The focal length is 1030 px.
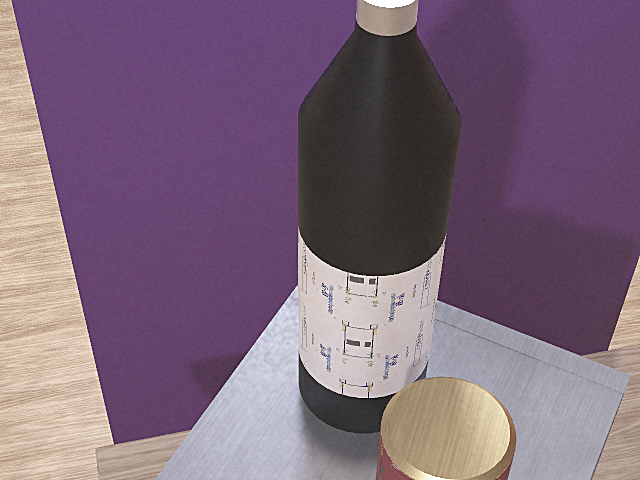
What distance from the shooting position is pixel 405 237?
0.56 metres

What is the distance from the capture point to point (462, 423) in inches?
22.06

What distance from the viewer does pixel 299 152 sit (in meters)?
0.56

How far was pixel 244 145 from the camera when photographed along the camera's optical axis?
3.793ft

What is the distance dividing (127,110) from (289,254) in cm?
31.2

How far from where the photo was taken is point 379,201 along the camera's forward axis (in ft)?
1.75

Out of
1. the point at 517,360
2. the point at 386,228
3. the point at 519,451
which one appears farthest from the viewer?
the point at 517,360

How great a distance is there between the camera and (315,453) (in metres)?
0.67

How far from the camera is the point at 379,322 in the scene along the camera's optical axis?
60.4cm

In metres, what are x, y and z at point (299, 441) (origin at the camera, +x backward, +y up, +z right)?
(-0.680, -0.134, -0.014)

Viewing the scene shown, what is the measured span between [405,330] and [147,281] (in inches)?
27.83

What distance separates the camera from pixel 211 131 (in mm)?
1131

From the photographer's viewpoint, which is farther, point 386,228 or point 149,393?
point 149,393

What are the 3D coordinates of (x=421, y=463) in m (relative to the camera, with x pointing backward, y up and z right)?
(-0.542, -0.118, 0.054)

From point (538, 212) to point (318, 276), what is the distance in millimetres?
816

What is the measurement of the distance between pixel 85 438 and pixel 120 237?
741 millimetres

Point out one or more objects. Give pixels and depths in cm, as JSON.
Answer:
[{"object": "bottle", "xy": [372, 217], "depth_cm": 54.3}]
